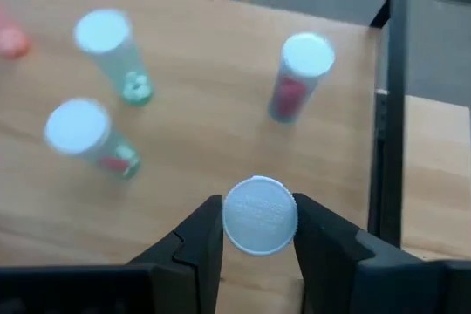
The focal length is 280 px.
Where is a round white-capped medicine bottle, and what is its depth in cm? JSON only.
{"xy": [260, 215], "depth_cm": 9.7}
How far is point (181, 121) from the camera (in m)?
0.20
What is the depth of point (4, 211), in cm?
17.4
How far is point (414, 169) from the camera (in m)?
0.34
